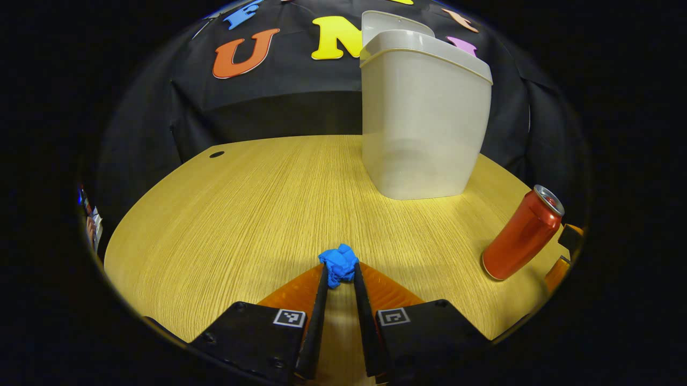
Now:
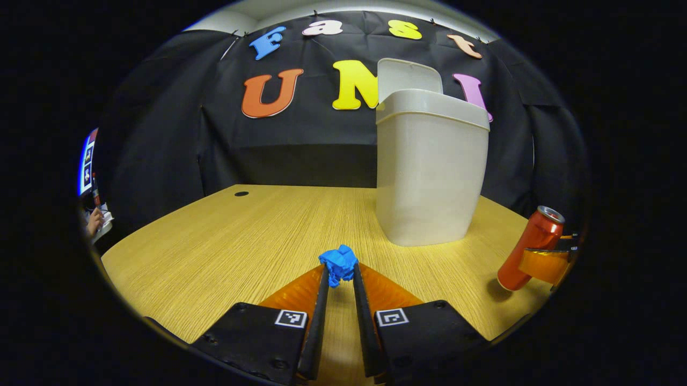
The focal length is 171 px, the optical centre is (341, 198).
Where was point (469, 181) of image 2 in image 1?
[469, 132]
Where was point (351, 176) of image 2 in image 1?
[333, 126]
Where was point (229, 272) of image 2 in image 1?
[202, 246]
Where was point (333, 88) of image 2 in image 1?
[311, 41]
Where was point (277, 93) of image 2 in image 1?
[250, 52]
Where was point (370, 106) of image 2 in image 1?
[354, 55]
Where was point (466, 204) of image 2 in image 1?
[466, 156]
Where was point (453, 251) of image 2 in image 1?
[450, 208]
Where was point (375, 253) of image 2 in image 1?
[363, 208]
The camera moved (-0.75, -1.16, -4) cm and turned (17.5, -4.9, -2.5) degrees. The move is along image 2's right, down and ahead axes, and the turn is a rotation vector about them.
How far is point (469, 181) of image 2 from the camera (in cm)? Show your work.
Match in image 1: (469, 132)
Lens distortion: too large to triangulate
Depth by eye ≈ 21.5 cm
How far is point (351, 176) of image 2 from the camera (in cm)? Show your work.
Match in image 1: (333, 126)
Lens distortion: too large to triangulate
Depth by eye ≈ 64.6 cm
